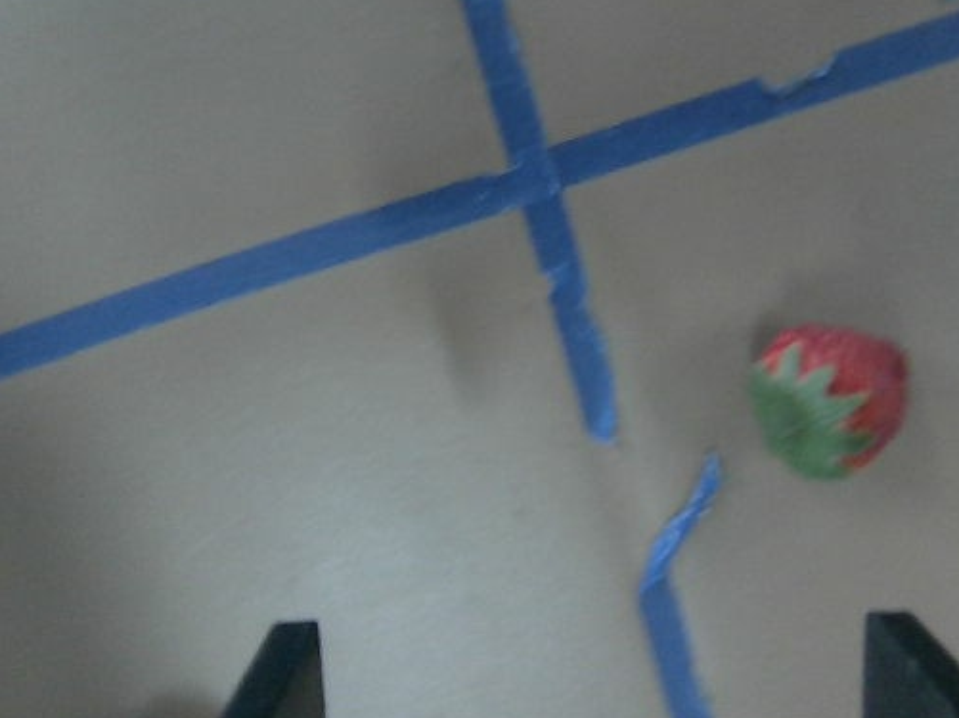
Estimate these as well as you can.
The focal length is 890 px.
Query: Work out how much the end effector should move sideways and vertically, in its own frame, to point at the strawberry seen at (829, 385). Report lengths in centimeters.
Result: 4.9 centimeters to the right, 4.2 centimeters up
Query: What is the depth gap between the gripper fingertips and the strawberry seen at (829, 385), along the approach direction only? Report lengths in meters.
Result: 0.020 meters
